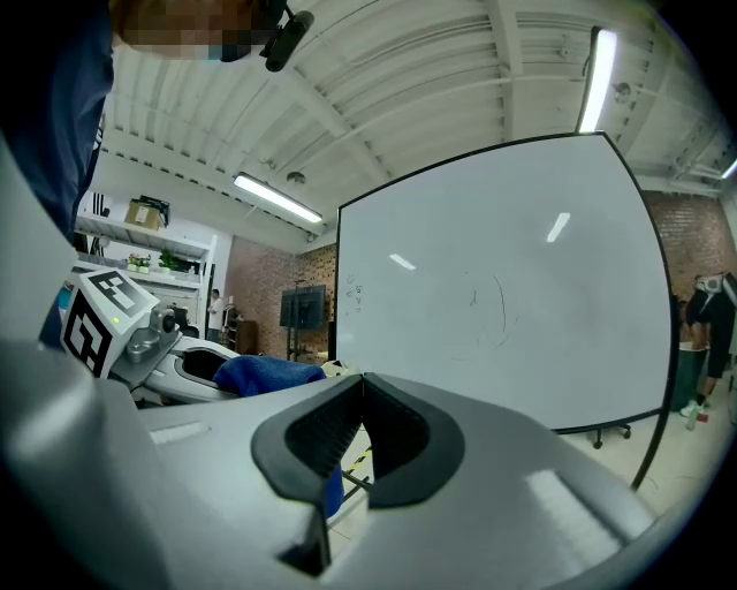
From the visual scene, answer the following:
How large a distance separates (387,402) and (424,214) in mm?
600

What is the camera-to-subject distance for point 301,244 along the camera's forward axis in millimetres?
3042

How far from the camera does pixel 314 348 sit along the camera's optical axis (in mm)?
2647

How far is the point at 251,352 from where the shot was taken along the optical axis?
3.392 m

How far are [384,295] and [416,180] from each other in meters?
0.461

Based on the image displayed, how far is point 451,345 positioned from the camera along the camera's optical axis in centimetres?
44.0

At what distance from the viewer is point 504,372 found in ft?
1.133

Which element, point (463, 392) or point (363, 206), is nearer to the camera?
point (463, 392)

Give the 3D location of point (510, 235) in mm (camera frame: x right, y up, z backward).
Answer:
(413, 149, -394)

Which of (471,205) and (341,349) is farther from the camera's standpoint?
(341,349)

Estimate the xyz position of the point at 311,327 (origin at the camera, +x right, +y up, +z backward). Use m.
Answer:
(-0.826, -0.610, -2.539)

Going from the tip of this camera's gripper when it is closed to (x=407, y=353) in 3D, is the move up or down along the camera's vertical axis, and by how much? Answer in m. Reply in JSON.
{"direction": "down", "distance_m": 0.151}

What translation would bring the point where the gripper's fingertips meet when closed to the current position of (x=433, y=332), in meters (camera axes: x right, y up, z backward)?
(0.206, -0.077, -0.370)

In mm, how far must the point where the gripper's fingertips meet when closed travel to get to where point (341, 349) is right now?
583

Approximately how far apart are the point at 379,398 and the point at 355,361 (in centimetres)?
56.6

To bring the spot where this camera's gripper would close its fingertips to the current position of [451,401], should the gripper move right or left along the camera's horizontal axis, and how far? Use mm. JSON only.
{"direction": "right", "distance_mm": 47}

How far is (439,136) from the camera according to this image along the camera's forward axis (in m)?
1.431

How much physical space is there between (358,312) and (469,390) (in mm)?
437

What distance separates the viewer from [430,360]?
1.534 feet

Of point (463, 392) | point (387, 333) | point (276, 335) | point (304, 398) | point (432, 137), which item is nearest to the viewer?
point (304, 398)

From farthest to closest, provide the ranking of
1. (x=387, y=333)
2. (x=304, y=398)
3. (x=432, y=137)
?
(x=432, y=137) → (x=387, y=333) → (x=304, y=398)

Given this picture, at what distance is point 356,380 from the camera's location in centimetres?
9.7

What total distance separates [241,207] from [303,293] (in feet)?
5.417

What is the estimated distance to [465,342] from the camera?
420 mm

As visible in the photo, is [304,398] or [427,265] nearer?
[304,398]

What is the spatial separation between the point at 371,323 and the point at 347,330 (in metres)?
0.111

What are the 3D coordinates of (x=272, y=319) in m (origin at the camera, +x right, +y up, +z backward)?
(-1.945, -0.665, -3.323)
